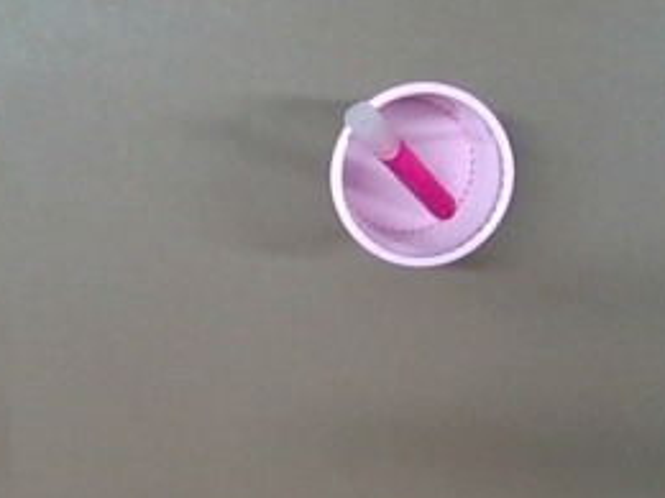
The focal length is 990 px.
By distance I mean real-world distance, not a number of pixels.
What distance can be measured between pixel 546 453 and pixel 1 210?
14.39 inches

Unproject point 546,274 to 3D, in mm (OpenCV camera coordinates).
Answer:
(128, 17, 603)

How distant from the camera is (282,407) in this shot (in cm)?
61.0

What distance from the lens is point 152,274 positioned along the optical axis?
598 mm

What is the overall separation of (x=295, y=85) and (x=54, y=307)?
196mm

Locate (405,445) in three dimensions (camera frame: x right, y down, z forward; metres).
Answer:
(0.045, 0.124, 0.615)

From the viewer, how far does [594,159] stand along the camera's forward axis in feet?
1.952

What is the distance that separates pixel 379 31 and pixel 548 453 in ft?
0.903

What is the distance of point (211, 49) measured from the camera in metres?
0.582

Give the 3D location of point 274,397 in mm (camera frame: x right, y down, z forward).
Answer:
(-36, 93, 609)

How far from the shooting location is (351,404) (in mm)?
611

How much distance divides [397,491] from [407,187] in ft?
0.657

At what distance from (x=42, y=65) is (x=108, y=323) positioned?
0.508ft

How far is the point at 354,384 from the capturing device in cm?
60.9

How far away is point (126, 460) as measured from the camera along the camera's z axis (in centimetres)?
61.3

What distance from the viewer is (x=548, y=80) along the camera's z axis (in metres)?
0.589

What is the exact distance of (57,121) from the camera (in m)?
0.585

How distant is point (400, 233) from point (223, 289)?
11.1 cm
